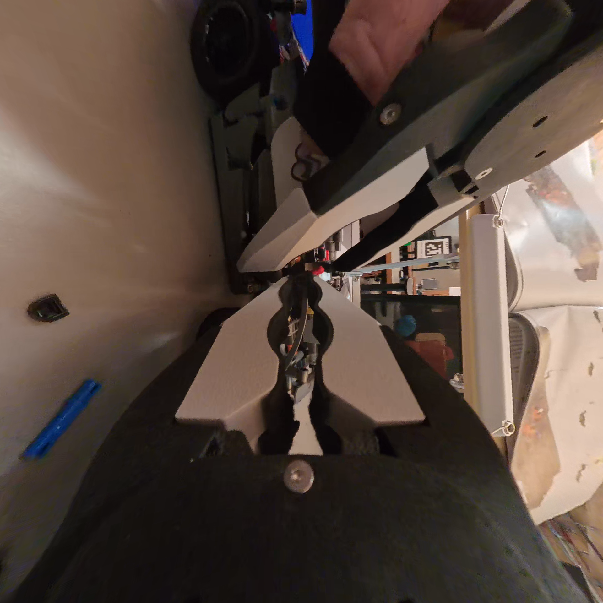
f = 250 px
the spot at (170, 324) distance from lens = 12 centimeters.
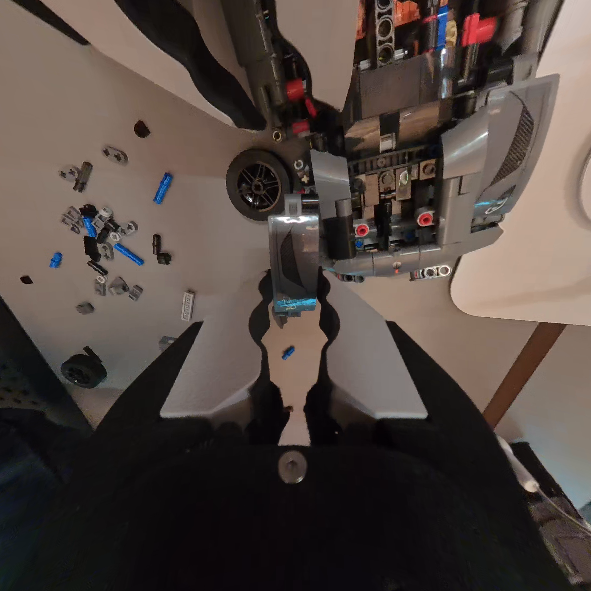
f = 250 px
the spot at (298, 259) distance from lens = 12 centimeters.
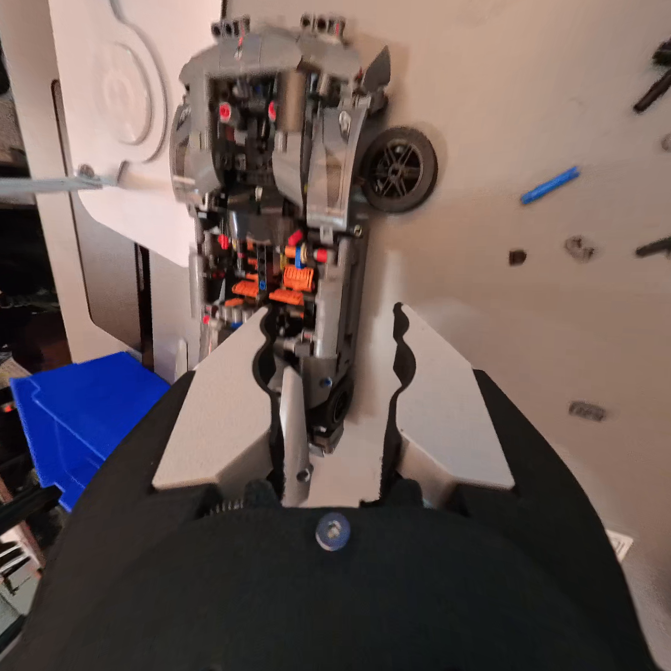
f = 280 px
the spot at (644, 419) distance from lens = 16 centimeters.
